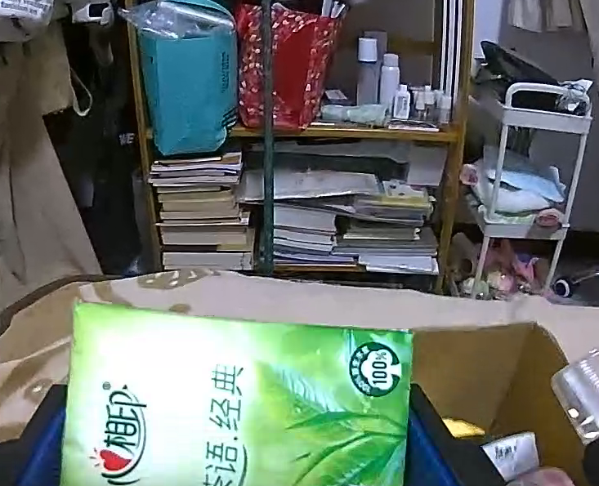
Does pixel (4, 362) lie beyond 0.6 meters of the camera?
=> No
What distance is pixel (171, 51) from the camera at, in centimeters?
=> 87.8 centimeters
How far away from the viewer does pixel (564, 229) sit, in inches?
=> 37.5 inches
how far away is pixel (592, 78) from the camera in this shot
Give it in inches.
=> 44.1 inches
